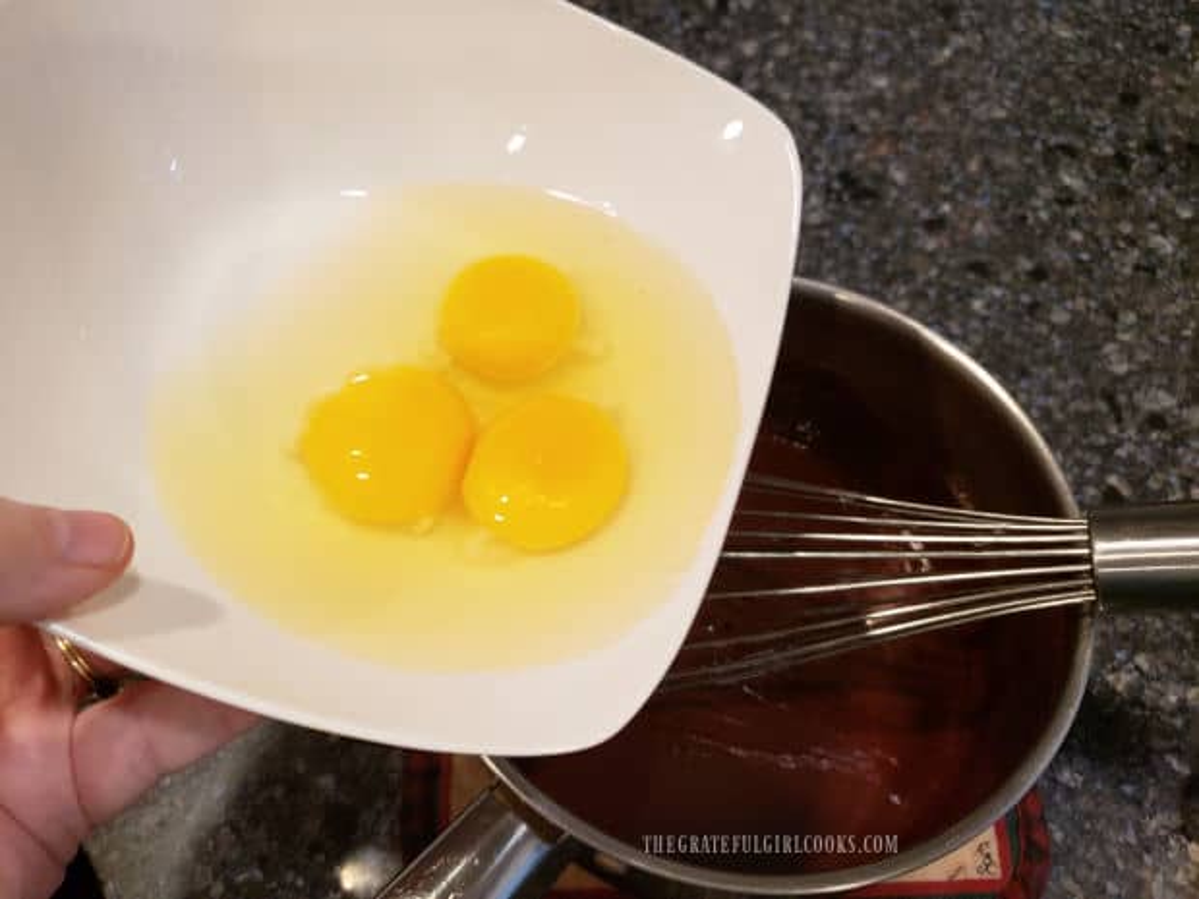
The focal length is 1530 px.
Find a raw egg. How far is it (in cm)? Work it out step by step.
Position in the image: (445, 424)
Opposite edges: (149, 424), (741, 424)
Size in pixels = 741 - 149 = 592 px
Physical size ≈ 13.7 cm
Depth = focal length × physical size / size in pixels = 1530 × 13.7 / 592 = 35.4 cm
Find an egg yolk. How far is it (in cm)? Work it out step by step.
Position in the image: (389, 445)
Opposite edges: (312, 478), (470, 414)
Size in pixels = √((470 - 312)² + (478 - 414)²) = 170 px
Physical size ≈ 3.9 cm
Depth = focal length × physical size / size in pixels = 1530 × 3.9 / 170 = 35.1 cm
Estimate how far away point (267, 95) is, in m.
0.369
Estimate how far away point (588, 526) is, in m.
0.345
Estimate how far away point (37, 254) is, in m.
0.334
